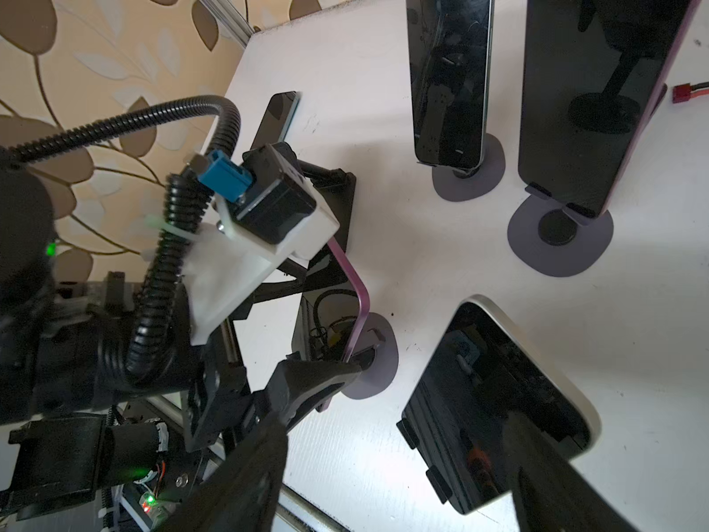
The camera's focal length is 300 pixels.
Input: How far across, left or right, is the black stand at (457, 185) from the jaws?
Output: right by 7.2 centimeters
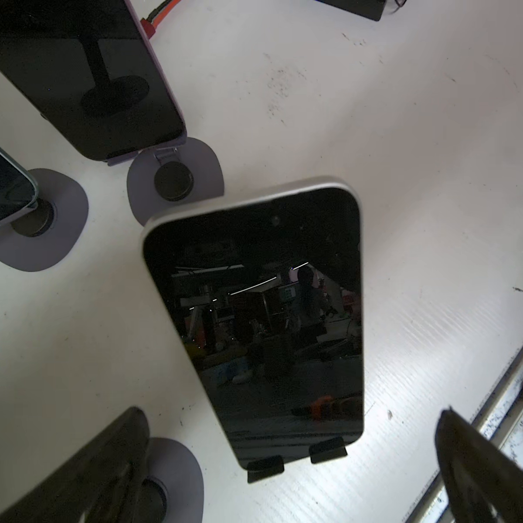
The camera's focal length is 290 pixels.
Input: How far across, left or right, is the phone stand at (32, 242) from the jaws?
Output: left by 21.6 centimeters
